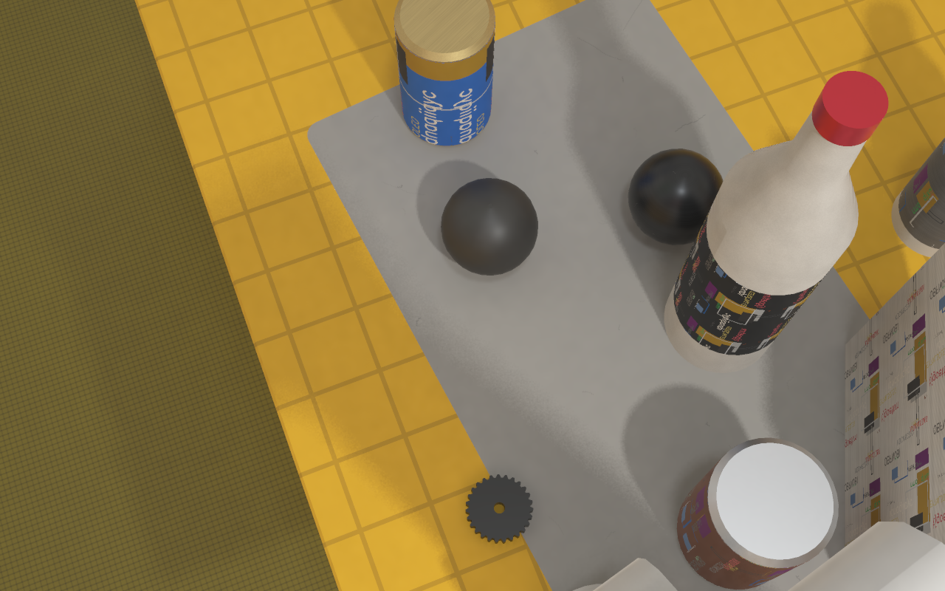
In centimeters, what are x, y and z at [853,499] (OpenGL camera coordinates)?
(24.5, -13.1, -75.0)

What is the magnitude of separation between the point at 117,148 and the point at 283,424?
126.7 cm

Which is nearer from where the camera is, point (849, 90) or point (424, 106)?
point (849, 90)

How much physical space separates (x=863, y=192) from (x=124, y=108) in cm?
141.7

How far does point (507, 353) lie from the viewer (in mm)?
801

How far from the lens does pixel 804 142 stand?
56.0cm

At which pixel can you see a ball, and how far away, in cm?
[673,195], 77.5 cm

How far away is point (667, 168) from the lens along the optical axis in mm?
781

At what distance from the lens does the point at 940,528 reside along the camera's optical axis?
1.969 feet

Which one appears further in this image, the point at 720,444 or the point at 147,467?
the point at 147,467

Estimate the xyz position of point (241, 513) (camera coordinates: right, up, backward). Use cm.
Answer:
(-33.8, -32.0, -170.7)

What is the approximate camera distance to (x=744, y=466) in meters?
0.66

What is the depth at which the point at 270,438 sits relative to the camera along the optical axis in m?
1.75

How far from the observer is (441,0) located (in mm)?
758

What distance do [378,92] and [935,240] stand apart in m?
0.41

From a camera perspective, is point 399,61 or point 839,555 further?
point 399,61

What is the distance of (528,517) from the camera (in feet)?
2.47

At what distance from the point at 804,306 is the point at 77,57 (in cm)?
152.8
